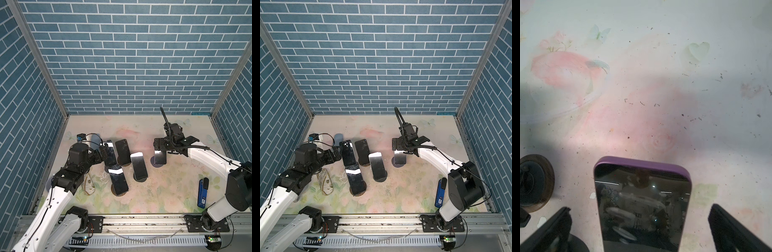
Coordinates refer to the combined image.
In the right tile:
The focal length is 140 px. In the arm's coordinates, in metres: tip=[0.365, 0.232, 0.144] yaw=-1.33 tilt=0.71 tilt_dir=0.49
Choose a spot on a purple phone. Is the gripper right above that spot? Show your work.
Purple phone: pixel (642, 207)
Where the gripper would land: (638, 209)
Offset right in the image: about 0.003 m
Offset up in the image: about 0.001 m
Image right, in the arm's axes = (cos(yaw), sin(yaw)) = (cos(-1.33), sin(-1.33)) = (0.238, -0.971)
Image up, in the arm's axes = (-sin(yaw), cos(yaw)) = (0.971, 0.238)
Move = offset right * image right + offset up * image up = 0.003 * (0.238, -0.971) + 0.001 * (0.971, 0.238) = (0.002, -0.003) m
New position = tip + move = (0.365, 0.232) + (0.002, -0.003) = (0.367, 0.229) m
Distance to move = sqrt(0.002^2 + (-0.003)^2) = 0.004 m
Lined up (within 0.02 m)? 0.004 < 0.02, so yes
